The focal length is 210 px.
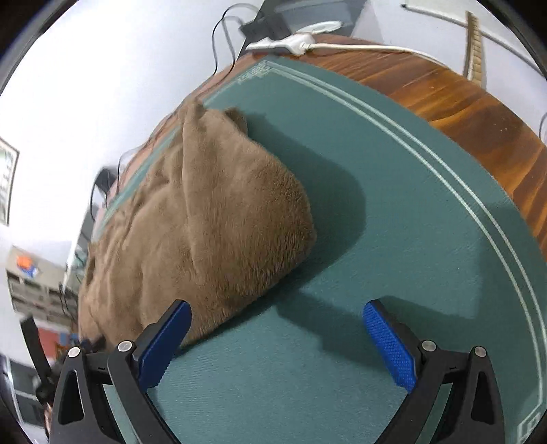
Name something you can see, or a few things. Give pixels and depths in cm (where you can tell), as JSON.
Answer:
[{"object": "mat", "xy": [392, 204], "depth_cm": 10.9}, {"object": "wooden table", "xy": [479, 113]}, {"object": "white power strip", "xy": [291, 42]}]

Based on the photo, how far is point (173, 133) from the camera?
34.5 centimetres

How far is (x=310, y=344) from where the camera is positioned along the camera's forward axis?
0.349ft

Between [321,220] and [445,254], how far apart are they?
79 mm

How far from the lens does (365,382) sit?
0.084 m

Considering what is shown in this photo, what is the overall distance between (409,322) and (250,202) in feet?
0.355

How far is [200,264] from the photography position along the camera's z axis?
0.410ft

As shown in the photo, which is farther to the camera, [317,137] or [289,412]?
[317,137]

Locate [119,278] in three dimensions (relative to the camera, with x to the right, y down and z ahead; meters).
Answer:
(-0.178, 0.044, 0.188)

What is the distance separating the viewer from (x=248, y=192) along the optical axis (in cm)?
11.9

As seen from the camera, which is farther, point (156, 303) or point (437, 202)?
point (156, 303)

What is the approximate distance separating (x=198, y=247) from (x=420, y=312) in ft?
0.436

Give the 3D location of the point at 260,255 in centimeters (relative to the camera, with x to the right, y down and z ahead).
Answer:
(-0.8, 0.8, 11.4)

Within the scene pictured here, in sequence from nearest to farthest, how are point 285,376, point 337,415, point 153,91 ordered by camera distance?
point 337,415, point 285,376, point 153,91

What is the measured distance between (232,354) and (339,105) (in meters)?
0.220

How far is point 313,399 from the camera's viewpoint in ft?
0.304

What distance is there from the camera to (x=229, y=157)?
0.136 metres

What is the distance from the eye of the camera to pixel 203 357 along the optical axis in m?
0.135
